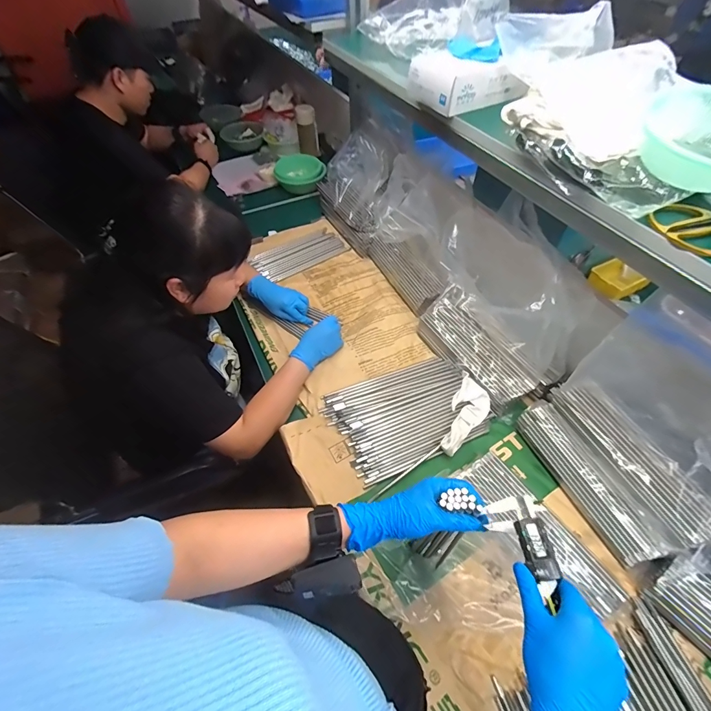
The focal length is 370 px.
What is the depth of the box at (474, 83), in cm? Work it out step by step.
Edge pixels: (408, 72), (526, 92)
Real size ≈ 21.7 cm
Size in pixels = √((526 - 408)² + (92 - 72)²) = 120 px
Distance from the camera = focal length × real size / size in pixels = 370 × 21.7 / 120 = 66.9 cm
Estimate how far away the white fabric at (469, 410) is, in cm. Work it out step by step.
Edge pixels: (480, 386), (446, 454)
Real size ≈ 15.2 cm
Size in pixels = √((480 - 446)² + (454 - 386)²) = 76 px
Distance from the camera = focal length × real size / size in pixels = 370 × 15.2 / 76 = 74.0 cm
